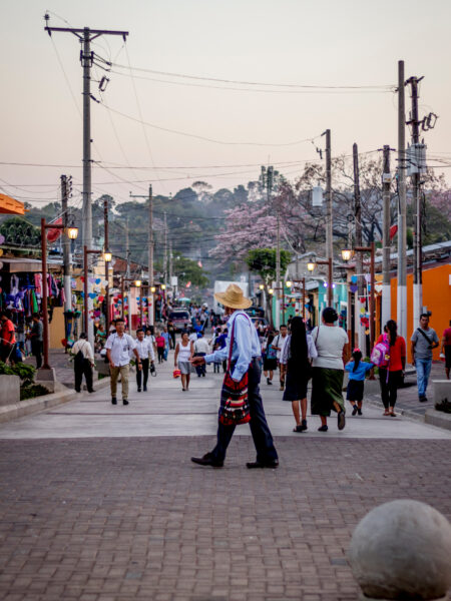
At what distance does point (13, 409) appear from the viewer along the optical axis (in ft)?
45.3

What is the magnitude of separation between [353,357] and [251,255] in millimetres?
53231

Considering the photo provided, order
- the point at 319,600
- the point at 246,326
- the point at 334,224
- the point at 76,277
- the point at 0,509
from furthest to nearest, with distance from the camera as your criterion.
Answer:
1. the point at 334,224
2. the point at 76,277
3. the point at 246,326
4. the point at 0,509
5. the point at 319,600

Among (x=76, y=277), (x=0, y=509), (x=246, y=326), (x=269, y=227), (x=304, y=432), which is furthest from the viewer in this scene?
(x=269, y=227)

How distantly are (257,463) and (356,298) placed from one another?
32.2 m

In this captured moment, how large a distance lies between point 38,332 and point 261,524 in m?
23.7

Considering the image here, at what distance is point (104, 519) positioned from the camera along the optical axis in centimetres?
667

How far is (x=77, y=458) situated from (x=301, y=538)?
13.1 ft

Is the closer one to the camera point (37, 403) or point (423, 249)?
point (37, 403)

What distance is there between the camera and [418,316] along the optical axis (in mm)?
28938

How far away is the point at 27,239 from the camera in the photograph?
42.4 metres

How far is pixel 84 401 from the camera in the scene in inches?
734

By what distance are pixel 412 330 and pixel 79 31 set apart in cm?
1739

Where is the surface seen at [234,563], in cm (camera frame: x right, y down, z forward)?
(6, 179, 557)

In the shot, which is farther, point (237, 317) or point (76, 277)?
point (76, 277)

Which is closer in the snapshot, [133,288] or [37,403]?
[37,403]

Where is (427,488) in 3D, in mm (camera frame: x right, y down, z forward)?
(1929, 1795, 7801)

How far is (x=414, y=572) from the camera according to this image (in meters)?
4.26

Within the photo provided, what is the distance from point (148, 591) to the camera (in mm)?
5020

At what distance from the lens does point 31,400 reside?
15672 mm

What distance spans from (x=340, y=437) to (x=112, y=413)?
5228mm

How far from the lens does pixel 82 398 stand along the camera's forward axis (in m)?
19.9

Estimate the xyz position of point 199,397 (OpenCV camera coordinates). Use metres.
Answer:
(-0.62, 2.36, 19.89)
